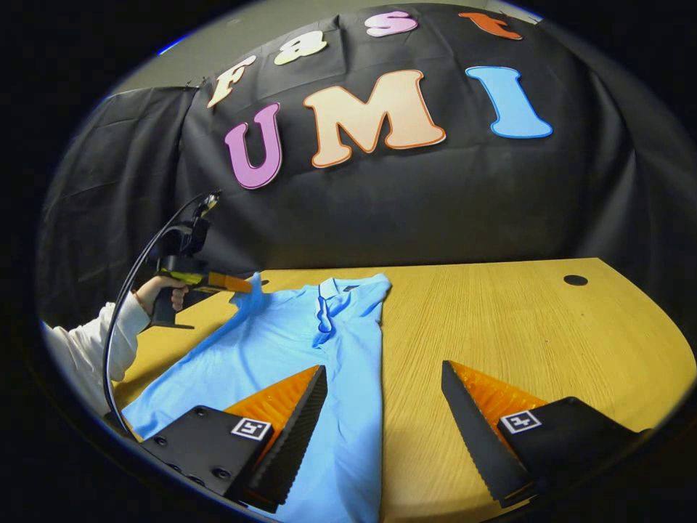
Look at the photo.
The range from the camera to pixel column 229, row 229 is 82.9 cm.
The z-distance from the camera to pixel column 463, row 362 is 22.6 cm.
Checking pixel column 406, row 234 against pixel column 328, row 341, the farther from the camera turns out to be pixel column 406, row 234.
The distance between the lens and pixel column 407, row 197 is 54.1 cm.
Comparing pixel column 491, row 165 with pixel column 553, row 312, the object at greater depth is pixel column 491, row 165.
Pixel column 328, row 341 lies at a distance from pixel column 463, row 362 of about 19.0 cm.
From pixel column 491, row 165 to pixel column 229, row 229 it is 90.4 cm.
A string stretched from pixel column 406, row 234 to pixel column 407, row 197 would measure 11.2 cm.
